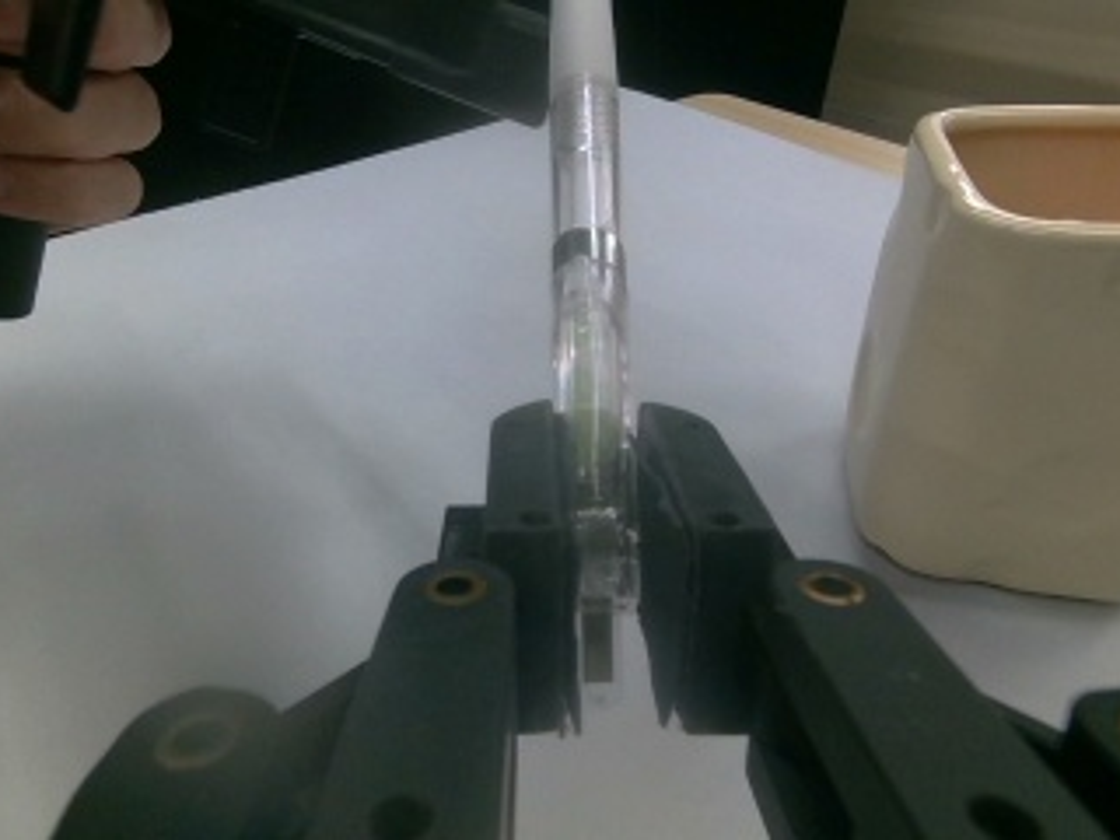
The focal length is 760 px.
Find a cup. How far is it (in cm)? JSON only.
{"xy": [1062, 400], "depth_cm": 16.3}
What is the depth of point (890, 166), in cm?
49.6
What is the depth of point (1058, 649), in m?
0.194
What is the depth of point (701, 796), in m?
0.171
